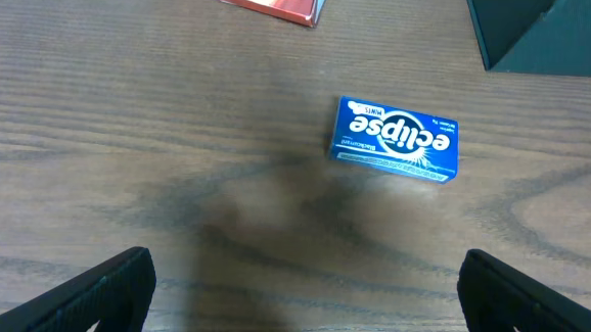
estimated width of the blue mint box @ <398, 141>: 1.5 inches
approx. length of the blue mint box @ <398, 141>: 3.0 inches
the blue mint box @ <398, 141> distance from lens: 7.8 inches
